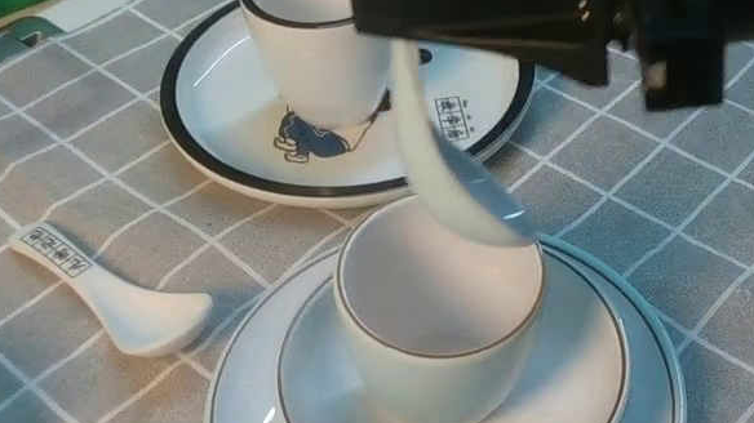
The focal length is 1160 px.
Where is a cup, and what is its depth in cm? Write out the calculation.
Location: (440, 293)
Endpoints: (334, 279), (527, 356)
Size in the image = sqrt((527 - 334)**2 + (356 - 279)**2) = 208 px
Real size ~ 7.0 cm
Depth = focal length * real size / size in the image = 1160 * 7.0 / 208 = 39.0 cm
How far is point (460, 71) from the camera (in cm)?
62.4
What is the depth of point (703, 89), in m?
0.29
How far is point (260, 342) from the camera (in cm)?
47.0
